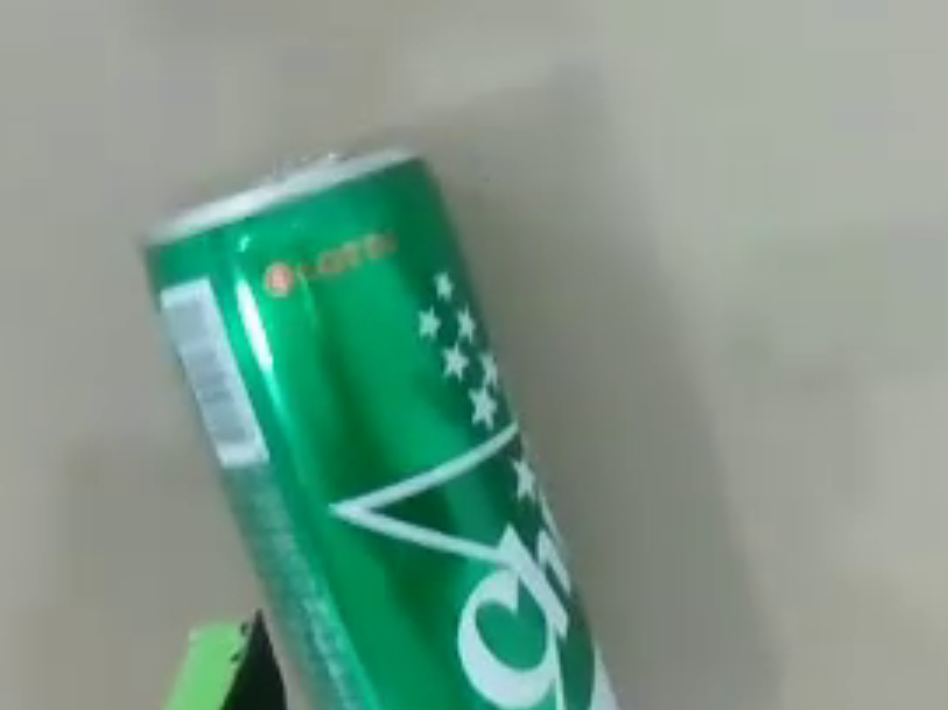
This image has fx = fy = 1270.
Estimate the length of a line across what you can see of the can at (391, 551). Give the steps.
True size ~ 4.8 cm
Edges: (267, 598), (542, 496)
Size in the image = sqrt((542 - 267)**2 + (598 - 496)**2) = 293 px
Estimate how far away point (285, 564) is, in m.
0.19
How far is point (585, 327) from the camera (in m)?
0.24
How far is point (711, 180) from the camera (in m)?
0.24
